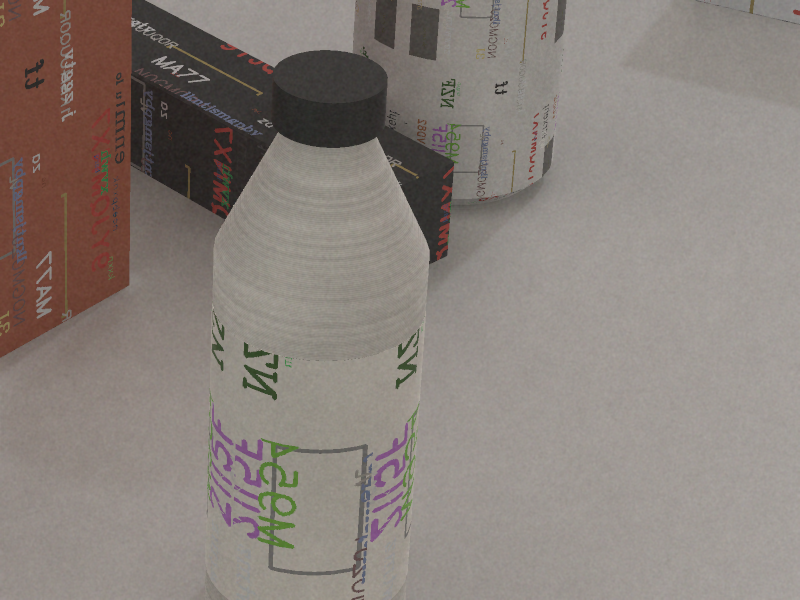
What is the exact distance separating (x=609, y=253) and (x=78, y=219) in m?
0.194

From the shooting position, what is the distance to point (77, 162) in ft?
3.117

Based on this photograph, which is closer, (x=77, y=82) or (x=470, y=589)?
(x=470, y=589)

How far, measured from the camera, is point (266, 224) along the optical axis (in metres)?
0.770

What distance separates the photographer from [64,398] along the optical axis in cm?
93.8

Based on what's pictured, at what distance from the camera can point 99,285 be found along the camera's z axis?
3.228 ft

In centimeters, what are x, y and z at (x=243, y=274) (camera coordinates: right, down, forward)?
(-4.1, -0.7, 77.4)

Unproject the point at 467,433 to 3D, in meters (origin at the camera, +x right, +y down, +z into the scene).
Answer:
(0.021, 0.042, 0.934)

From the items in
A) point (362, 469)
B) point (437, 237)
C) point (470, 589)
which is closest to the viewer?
point (362, 469)

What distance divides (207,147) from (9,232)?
11.7 cm

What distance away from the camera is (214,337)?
797 millimetres

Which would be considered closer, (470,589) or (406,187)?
(470,589)

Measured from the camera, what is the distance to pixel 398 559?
0.829m

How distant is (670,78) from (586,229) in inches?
5.03

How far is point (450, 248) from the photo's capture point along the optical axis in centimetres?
103.2

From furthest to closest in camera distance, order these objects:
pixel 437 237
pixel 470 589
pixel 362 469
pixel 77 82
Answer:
pixel 437 237, pixel 77 82, pixel 470 589, pixel 362 469

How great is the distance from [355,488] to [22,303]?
0.195 m

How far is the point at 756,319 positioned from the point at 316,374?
0.875 ft

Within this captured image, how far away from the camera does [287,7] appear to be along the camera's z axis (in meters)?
1.188

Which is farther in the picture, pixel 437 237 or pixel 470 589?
pixel 437 237

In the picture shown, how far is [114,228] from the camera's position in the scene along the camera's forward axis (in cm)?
97.9

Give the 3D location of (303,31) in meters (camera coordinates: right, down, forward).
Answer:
(-0.038, -0.107, 1.170)
